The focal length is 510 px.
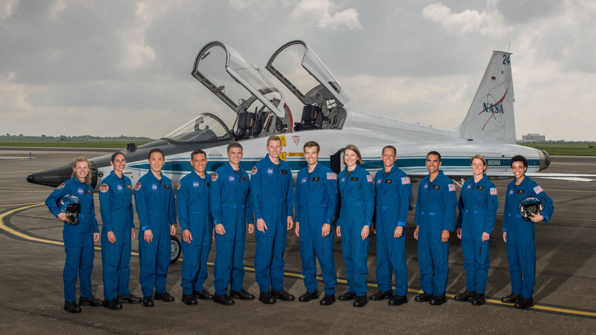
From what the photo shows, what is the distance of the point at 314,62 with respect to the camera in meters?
9.78

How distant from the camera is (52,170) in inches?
341

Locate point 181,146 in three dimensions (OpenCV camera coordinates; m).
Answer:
(-2.02, -0.36, 8.75)

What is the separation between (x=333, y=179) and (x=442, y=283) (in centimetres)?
169

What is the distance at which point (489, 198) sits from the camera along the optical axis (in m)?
5.67

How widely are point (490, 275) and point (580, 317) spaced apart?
1.77 m

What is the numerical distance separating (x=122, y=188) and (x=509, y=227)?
4.33 m

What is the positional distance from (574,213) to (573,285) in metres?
8.13

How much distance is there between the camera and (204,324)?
4930mm

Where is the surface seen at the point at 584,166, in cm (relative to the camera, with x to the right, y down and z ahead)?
(2012, -10, 3568)

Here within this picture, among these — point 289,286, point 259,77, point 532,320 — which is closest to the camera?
point 532,320

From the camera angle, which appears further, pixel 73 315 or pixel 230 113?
pixel 230 113

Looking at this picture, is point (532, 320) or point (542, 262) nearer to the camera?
point (532, 320)

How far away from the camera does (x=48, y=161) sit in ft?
119

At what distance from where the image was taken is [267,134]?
9.28 metres

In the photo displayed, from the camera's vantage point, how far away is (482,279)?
5.65 metres

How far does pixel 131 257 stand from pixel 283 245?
3283mm

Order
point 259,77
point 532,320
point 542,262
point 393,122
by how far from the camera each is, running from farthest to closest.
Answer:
1. point 393,122
2. point 259,77
3. point 542,262
4. point 532,320

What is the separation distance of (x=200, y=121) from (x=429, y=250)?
5.10 metres

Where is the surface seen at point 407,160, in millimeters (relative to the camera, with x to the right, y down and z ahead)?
(2176, -145, 10102)

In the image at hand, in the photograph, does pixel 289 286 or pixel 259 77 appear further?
pixel 259 77

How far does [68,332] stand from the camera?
466 cm

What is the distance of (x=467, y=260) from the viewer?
574cm
